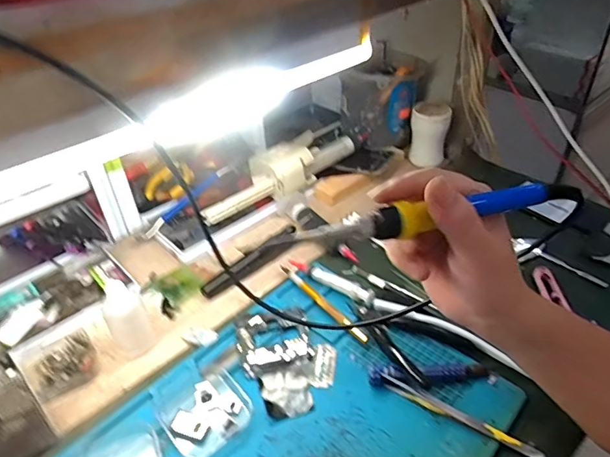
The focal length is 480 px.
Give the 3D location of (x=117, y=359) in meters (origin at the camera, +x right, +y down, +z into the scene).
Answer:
(-0.173, 0.122, 0.463)

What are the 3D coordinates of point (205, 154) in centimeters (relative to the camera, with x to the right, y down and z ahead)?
(-14.0, -10.6, 68.1)

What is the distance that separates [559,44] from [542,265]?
1.04m

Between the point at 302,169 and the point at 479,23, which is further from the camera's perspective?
the point at 302,169

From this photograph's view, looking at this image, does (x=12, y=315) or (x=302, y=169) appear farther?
(x=302, y=169)

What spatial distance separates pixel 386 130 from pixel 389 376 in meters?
0.39

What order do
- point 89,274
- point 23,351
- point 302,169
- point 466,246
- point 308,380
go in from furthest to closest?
point 302,169
point 89,274
point 23,351
point 308,380
point 466,246

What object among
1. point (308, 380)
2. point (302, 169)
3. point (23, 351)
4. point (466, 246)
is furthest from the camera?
point (302, 169)

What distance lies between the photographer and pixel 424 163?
695 millimetres

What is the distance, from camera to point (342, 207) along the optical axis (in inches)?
24.35

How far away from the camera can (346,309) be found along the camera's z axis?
18.76 inches

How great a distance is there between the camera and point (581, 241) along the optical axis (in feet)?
1.74

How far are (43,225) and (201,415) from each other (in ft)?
1.17

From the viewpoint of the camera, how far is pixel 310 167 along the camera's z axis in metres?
0.62

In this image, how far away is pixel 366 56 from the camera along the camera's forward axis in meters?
0.45

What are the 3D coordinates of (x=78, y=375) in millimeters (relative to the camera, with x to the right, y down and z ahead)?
(-199, 130, 442)

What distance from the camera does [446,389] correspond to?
0.41 meters

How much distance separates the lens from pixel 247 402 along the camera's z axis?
40.9 cm

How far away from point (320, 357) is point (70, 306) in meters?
0.27

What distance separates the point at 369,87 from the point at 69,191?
1.282 ft

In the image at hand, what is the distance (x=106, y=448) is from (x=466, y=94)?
0.54 m

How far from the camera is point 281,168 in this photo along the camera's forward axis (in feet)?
1.94

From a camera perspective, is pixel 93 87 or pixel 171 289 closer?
pixel 93 87
